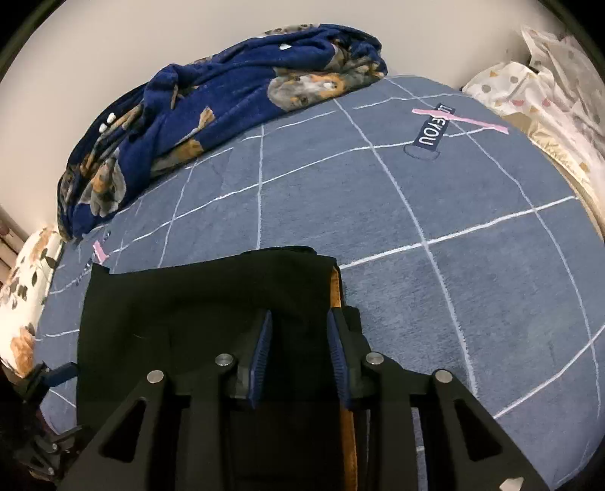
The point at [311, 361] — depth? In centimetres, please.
Roughly 10.9 centimetres
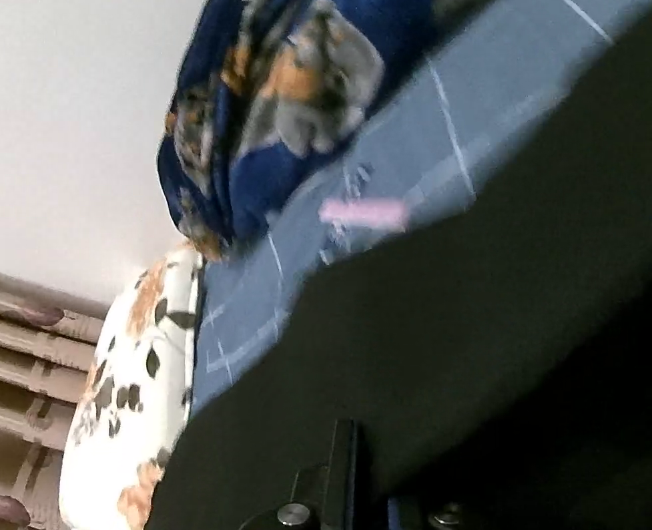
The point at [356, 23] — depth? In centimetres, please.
Roughly 27.3 centimetres
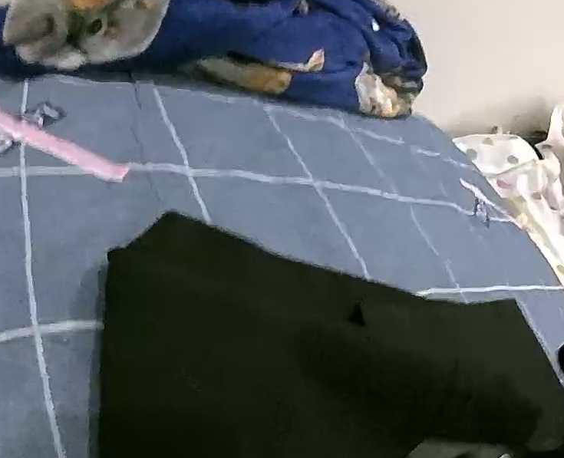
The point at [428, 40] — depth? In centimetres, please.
Roughly 81.0 centimetres
